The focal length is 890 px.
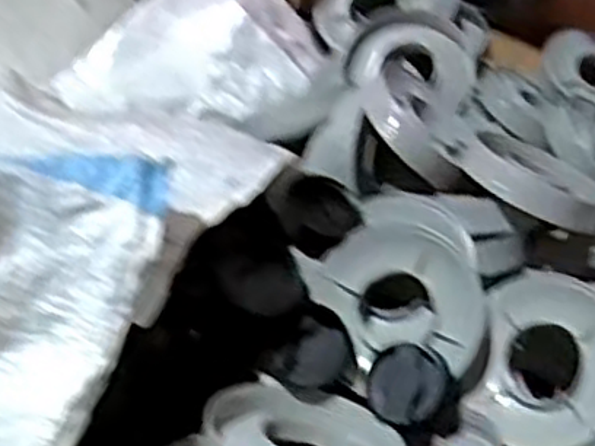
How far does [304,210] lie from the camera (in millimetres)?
890

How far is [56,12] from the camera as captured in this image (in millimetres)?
1378

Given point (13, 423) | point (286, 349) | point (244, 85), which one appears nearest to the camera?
point (13, 423)

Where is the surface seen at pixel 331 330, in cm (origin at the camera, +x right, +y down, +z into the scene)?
(3.2, 9.6, 80.0)

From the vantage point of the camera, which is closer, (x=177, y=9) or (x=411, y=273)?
(x=411, y=273)

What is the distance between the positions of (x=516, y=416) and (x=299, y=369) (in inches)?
7.78

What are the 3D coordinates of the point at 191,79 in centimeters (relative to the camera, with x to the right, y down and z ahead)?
(-14.8, -20.5, 129.5)

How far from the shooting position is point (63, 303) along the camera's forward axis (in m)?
0.654

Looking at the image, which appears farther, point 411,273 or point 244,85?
point 244,85

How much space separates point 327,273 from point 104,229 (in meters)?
0.242

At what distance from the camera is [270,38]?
4.362 ft

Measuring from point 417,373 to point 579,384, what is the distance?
0.488 ft

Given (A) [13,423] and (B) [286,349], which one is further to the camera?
(B) [286,349]

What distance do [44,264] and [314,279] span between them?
0.874ft

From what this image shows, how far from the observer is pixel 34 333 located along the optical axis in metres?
0.647

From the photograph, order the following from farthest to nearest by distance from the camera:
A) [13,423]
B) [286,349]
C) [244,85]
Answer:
[244,85] > [286,349] > [13,423]

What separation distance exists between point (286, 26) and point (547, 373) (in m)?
0.660

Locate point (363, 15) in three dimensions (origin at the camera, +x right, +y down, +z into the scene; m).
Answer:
(0.096, -0.297, 1.267)

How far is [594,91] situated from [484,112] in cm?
16.8

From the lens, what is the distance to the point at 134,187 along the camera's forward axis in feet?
2.241

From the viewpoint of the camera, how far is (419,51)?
44.29 inches

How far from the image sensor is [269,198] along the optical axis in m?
0.901

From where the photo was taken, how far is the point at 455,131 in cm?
101.0
